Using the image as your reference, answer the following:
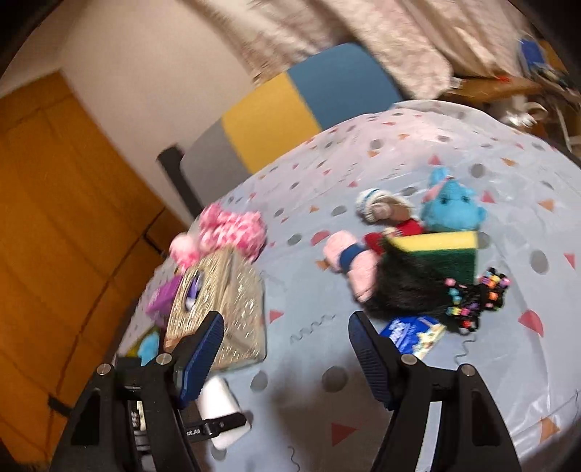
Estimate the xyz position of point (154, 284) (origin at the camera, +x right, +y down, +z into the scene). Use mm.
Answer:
(-550, 130, 815)

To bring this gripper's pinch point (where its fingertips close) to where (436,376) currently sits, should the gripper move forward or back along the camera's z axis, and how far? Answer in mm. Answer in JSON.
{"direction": "back", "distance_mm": 67}

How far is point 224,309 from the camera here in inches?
9.82

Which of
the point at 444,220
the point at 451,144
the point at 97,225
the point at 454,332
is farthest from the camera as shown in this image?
the point at 97,225

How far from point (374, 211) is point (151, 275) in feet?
4.484

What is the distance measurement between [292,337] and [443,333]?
0.607 ft

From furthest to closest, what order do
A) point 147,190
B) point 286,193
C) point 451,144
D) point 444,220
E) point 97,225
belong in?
1. point 147,190
2. point 97,225
3. point 286,193
4. point 451,144
5. point 444,220

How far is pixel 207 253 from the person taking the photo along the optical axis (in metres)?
0.360

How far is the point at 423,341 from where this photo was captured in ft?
0.520

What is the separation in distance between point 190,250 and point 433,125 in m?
0.639

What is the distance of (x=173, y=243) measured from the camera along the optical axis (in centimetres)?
44.8

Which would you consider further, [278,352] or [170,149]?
[170,149]

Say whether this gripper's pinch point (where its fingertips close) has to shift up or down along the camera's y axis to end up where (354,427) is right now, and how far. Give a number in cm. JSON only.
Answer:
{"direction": "down", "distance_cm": 12.7}

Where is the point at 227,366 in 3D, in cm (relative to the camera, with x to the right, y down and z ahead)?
(-7.9, 15.5, 27.2)

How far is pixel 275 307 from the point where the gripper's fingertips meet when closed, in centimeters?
21.0

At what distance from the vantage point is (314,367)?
23.1 cm

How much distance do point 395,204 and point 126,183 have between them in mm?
1635

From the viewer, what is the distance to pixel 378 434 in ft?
0.455

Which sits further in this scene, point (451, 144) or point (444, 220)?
point (451, 144)

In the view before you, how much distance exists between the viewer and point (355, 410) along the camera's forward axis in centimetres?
16.9

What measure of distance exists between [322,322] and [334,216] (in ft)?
0.685

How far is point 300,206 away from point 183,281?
1.035ft

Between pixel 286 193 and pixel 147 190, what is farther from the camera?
pixel 147 190

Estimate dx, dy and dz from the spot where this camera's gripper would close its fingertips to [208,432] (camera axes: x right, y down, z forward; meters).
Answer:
(-0.067, 0.117, 0.008)

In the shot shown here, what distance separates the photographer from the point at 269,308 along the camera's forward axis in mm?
336

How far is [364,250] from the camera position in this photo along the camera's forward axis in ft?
0.883

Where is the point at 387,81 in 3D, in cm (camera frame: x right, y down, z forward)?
(39.9, -66.8, 60.7)
